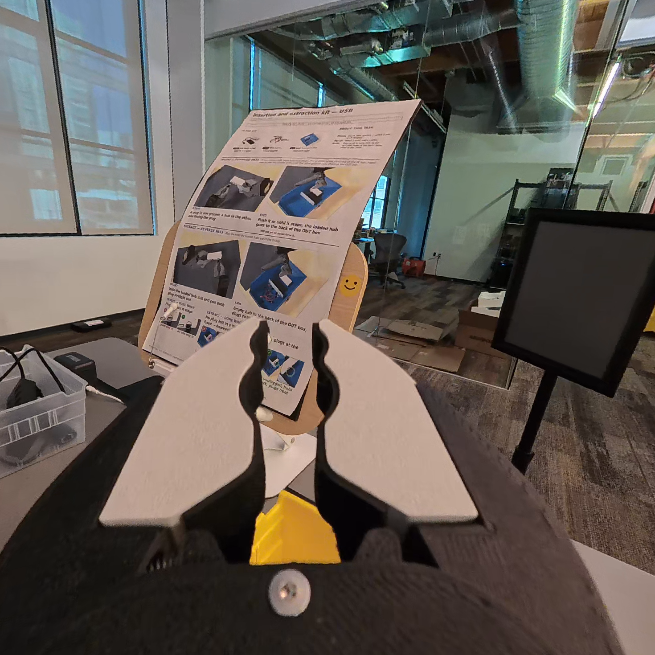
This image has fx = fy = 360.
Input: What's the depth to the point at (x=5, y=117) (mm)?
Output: about 2280 millimetres
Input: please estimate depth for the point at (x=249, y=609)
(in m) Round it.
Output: about 0.05 metres
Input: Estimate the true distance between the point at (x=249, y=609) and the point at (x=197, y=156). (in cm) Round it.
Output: about 374 centimetres
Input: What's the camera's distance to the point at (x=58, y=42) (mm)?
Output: about 2475 millimetres
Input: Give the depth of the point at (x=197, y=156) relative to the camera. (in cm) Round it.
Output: about 322 centimetres
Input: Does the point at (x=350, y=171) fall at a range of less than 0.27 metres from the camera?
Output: no
